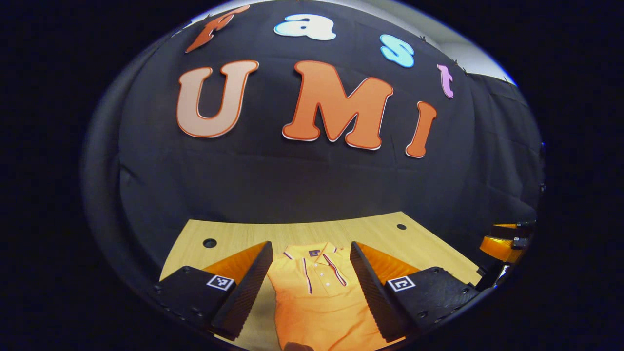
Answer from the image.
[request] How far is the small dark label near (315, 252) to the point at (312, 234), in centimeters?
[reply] 12.2cm
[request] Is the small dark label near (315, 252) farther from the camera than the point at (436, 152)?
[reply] nope
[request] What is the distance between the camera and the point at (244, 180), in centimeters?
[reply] 50.9cm
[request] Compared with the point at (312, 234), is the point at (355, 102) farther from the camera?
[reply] nope
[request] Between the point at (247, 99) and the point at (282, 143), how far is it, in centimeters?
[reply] 20.3cm
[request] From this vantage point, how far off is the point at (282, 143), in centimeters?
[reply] 48.6cm
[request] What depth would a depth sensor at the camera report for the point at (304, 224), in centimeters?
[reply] 68.0cm
